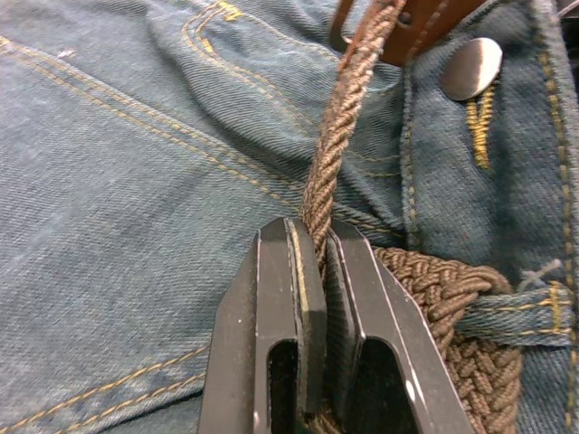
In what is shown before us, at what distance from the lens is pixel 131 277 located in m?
0.105

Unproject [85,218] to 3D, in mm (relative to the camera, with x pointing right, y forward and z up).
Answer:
(-65, 115, -2)

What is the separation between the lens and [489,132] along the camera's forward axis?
0.090m

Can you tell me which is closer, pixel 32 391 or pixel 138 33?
pixel 32 391

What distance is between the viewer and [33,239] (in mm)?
111

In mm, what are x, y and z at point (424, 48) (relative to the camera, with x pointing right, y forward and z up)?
(40, 104, 48)

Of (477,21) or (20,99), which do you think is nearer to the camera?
(477,21)

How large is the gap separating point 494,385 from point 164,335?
0.080 metres

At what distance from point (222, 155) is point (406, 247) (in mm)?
70

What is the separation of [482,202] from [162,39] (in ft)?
0.482

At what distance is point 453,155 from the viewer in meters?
0.095

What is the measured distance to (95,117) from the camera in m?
0.140

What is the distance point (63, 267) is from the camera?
10.6 cm

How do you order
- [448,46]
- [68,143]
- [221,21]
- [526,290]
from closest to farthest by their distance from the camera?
1. [526,290]
2. [448,46]
3. [68,143]
4. [221,21]

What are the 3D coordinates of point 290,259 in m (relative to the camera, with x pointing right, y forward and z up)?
(0.001, 0.070, -0.009)

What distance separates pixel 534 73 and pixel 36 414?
0.144m

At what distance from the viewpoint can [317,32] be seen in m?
0.163

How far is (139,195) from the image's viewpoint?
0.393ft

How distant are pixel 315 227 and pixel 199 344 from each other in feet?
0.152

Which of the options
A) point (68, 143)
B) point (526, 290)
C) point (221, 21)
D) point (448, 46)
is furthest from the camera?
point (221, 21)

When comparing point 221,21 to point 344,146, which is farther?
point 221,21

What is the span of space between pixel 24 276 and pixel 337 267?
0.307ft

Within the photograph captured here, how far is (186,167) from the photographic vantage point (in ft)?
0.413
